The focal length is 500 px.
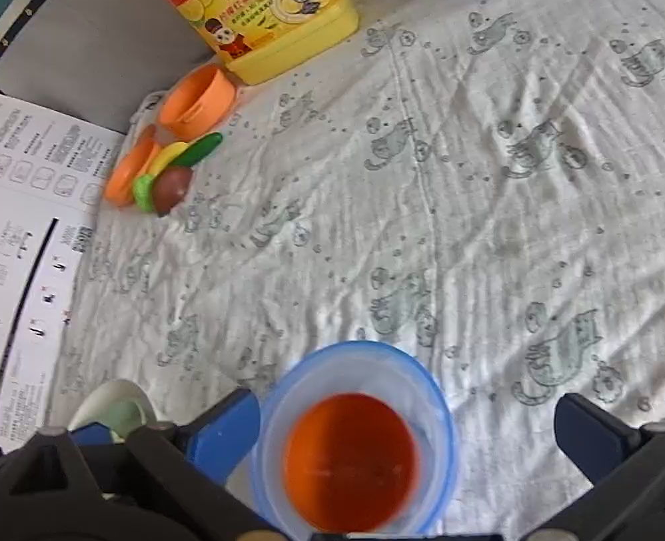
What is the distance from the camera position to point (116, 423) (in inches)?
14.16

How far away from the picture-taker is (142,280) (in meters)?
0.46

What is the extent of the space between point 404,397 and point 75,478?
15.1 cm

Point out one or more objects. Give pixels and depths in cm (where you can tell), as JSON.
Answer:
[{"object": "clear blue-rimmed bowl", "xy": [355, 439]}, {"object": "cat-print cloth", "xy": [587, 205], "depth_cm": 23.7}]

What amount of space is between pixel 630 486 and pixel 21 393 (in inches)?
24.73

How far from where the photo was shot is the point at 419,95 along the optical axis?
0.35 metres

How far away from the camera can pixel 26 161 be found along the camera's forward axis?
2.169ft

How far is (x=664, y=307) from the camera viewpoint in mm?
189

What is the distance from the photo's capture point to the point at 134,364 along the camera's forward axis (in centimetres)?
39.8

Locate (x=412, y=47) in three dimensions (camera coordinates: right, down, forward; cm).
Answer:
(6.3, -18.9, 38.7)

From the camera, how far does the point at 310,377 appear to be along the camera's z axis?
232 mm

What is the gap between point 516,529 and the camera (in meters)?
0.18

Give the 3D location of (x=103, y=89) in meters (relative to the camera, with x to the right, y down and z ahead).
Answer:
(-0.380, -0.288, 0.707)

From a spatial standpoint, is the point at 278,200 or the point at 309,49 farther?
the point at 309,49

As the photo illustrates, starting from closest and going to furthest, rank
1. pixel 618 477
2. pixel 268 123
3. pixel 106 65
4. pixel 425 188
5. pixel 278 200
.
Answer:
pixel 618 477
pixel 425 188
pixel 278 200
pixel 268 123
pixel 106 65

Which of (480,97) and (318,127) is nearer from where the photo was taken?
(480,97)

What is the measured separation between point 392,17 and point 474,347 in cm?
33.4

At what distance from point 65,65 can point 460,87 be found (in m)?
0.66
